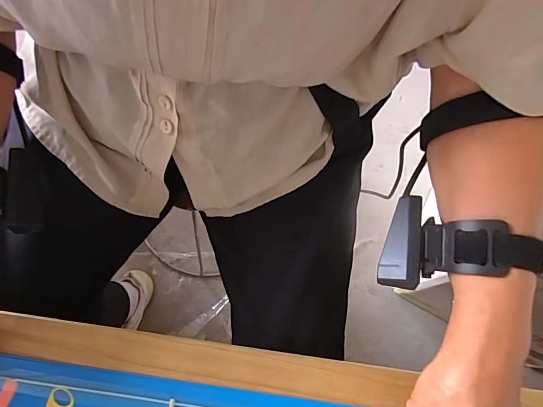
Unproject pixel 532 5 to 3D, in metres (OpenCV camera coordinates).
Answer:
(0.116, -0.089, 0.189)

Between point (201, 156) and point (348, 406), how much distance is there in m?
0.244

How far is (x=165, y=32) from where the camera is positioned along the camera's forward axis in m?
0.188

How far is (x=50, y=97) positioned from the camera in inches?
11.86

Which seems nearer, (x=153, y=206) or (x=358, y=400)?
(x=358, y=400)

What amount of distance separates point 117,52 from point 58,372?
0.257 meters

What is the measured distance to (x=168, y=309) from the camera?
78.1cm

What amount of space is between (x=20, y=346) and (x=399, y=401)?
1.063ft

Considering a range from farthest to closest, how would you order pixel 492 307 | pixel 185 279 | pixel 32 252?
pixel 185 279 > pixel 32 252 > pixel 492 307

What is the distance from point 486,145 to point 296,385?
228 mm

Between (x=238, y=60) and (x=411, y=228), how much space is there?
0.179 m

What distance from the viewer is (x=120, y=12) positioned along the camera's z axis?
17.8 centimetres

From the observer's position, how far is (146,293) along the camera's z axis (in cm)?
73.6

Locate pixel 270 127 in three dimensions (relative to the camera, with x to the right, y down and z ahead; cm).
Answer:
(-0.4, -6.1, 30.4)

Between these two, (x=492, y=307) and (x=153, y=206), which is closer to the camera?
(x=492, y=307)

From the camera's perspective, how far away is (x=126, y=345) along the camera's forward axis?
0.292 m

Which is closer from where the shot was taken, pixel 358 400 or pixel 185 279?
pixel 358 400

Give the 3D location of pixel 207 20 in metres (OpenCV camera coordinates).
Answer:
(-0.034, -0.091, 0.185)

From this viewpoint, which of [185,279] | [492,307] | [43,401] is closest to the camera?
[492,307]

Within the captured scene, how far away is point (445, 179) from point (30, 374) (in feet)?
1.188

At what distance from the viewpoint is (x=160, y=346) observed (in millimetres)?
298

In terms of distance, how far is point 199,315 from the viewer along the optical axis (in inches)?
30.95

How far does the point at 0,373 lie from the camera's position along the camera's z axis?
269 mm
